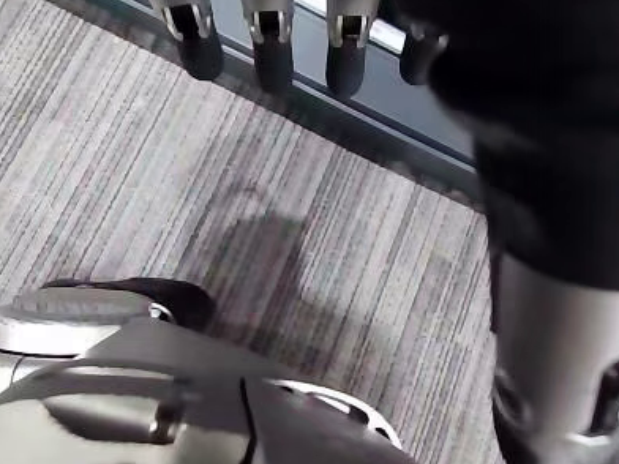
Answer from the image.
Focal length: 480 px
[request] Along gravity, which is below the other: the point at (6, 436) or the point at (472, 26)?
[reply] the point at (6, 436)
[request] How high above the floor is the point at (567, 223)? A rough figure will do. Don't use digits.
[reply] fifty-one centimetres
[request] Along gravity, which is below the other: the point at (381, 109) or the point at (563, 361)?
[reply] the point at (381, 109)
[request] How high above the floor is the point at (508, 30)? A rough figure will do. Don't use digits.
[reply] fifty-two centimetres
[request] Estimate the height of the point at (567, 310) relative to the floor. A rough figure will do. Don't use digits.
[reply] fifty centimetres
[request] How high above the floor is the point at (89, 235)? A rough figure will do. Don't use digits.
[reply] zero centimetres
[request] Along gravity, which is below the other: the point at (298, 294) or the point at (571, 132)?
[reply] the point at (298, 294)
